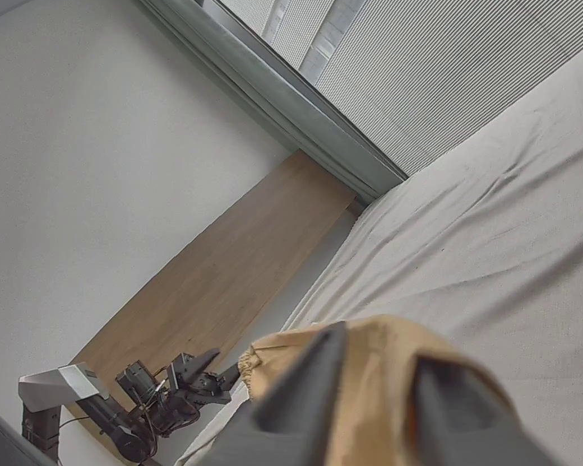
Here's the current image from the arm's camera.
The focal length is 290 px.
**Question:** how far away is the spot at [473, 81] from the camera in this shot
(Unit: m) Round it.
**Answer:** 0.8

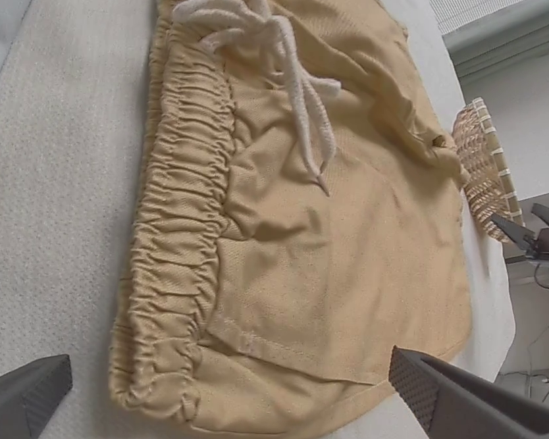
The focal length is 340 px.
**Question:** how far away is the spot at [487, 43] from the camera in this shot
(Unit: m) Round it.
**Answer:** 1.6

